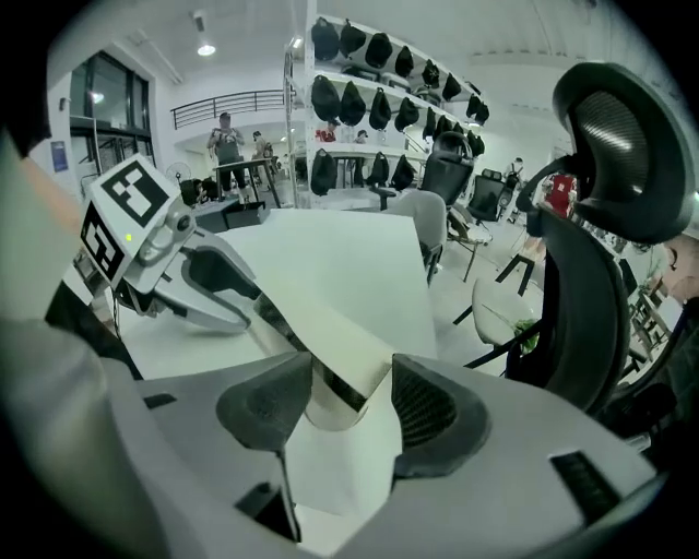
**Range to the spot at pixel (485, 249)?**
~207 cm

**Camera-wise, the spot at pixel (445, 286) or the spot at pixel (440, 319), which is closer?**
the spot at pixel (440, 319)

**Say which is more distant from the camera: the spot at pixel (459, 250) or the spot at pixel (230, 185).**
the spot at pixel (230, 185)

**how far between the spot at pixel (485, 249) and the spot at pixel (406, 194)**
~202 cm

